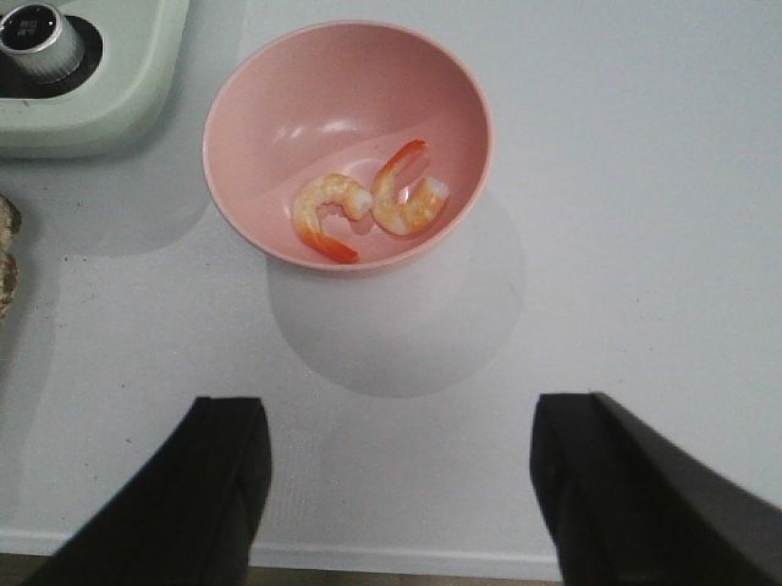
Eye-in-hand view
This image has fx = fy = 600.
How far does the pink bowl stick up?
5.9 centimeters

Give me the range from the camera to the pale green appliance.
29.2 centimeters

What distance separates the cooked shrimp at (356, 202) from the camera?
31.4 centimeters

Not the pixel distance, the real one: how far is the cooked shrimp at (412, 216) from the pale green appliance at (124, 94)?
15.2 centimeters

